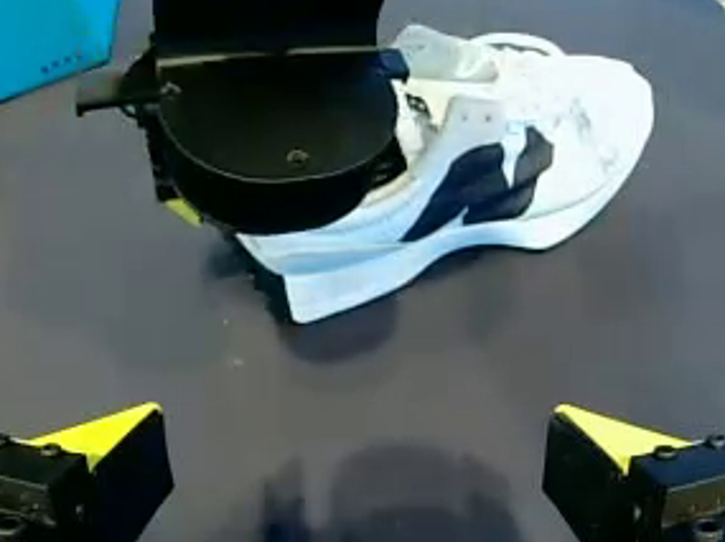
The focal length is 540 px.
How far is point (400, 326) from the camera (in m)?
0.303
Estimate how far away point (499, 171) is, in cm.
27.2
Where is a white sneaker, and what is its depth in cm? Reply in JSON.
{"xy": [522, 133], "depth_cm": 27.1}
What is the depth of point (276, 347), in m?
0.301
